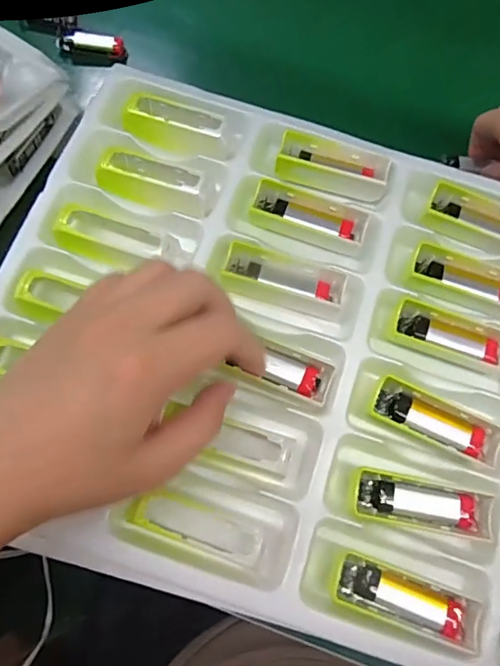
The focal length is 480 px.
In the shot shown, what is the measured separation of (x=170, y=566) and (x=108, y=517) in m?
0.044

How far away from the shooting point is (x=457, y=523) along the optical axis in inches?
11.02

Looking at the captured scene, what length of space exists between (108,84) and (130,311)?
23.0cm

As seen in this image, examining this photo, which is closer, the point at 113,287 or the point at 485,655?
the point at 113,287

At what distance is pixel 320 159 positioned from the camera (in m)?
0.347

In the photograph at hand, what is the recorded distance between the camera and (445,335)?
312 mm

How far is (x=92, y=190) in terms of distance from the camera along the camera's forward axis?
32.9 centimetres

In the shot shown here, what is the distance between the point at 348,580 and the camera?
274 mm

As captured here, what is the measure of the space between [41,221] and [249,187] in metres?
0.141

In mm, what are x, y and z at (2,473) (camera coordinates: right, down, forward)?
(-111, 63, 215)

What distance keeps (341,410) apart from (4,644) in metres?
0.721

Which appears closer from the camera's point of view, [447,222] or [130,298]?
[130,298]

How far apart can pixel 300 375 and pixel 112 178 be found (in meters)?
0.189

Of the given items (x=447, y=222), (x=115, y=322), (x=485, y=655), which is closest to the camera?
(x=115, y=322)

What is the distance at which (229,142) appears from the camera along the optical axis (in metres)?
0.353

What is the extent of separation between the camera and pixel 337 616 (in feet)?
0.856

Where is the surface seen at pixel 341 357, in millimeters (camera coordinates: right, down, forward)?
(56, 15, 297)

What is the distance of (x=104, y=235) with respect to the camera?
1.108 feet

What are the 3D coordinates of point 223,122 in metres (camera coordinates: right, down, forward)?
(-0.019, -0.151, 0.345)

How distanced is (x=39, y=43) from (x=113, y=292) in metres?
0.427

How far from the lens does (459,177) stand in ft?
1.133

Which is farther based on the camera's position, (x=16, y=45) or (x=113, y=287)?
(x=16, y=45)

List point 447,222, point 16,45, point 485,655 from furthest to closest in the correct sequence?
point 16,45 > point 447,222 > point 485,655
